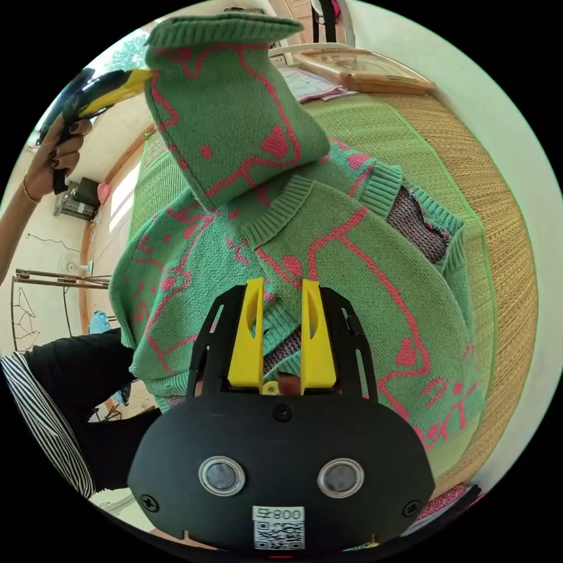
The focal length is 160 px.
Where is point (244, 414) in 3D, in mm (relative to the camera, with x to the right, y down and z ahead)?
(-13, 42, 43)

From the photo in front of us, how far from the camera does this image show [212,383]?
5.7cm

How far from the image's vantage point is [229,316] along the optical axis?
8.7cm

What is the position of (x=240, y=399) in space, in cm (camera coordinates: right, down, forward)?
(-1.5, 3.9, 4.7)

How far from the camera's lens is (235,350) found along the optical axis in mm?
70

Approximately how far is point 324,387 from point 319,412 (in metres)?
0.016

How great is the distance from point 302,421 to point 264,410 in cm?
1.3

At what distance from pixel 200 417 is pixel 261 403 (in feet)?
0.073

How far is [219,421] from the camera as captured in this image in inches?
1.57

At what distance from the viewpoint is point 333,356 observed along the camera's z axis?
0.227 feet

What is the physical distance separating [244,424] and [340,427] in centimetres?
3.1

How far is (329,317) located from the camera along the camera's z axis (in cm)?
8.8

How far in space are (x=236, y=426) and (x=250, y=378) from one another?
0.022 m

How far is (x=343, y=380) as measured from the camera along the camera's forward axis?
60 millimetres

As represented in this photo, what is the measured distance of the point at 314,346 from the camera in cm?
7.3

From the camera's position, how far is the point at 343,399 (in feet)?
0.157

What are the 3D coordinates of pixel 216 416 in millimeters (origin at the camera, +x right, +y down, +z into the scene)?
(-22, 43, 41)
